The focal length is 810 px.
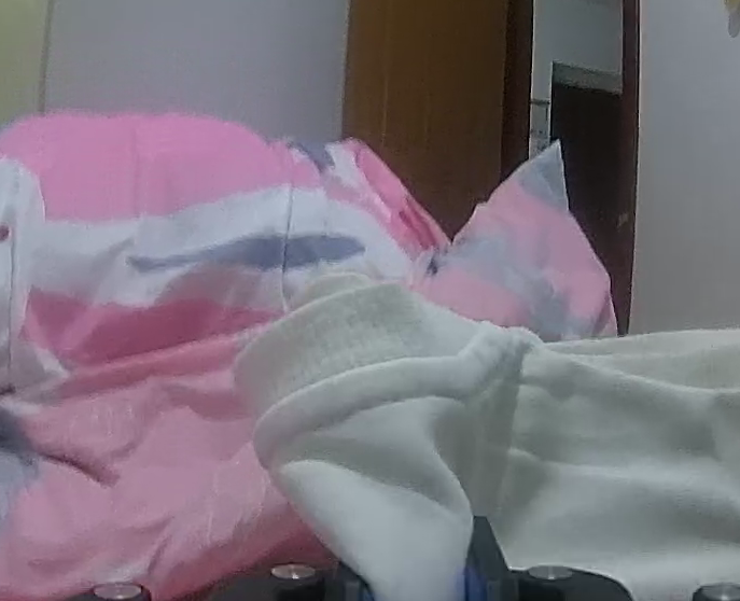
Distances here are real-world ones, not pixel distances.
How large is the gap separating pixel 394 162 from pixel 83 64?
3.692ft

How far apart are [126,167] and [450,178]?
6.786 feet

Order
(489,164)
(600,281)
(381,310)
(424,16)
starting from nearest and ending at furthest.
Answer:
(381,310)
(600,281)
(424,16)
(489,164)

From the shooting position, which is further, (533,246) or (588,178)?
(588,178)

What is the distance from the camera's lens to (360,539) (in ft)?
0.41

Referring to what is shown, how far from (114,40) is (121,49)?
4.0 centimetres

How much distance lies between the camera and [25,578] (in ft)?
1.95

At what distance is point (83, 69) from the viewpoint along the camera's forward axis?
8.378 ft

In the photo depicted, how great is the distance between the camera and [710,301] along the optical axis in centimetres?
198.1

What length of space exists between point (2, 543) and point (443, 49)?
8.201 feet

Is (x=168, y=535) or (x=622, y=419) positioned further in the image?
(x=168, y=535)

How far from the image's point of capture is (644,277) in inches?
88.67

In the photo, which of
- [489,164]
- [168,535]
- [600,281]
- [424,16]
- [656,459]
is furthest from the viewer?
[489,164]

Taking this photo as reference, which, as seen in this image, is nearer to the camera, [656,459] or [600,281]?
[656,459]

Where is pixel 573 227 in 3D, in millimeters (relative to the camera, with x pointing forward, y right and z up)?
(1062, 274, 100)

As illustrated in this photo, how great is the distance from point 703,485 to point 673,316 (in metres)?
2.09

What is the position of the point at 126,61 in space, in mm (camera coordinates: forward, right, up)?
(2607, -843, 827)

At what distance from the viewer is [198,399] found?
0.74 metres

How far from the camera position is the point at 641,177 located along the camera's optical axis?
7.445ft

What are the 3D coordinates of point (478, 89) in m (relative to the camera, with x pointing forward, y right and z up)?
(2.939, 0.402, 0.795)

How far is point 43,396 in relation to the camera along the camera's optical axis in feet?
2.53

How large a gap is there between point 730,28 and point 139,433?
183.9 centimetres

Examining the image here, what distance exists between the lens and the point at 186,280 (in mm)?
826
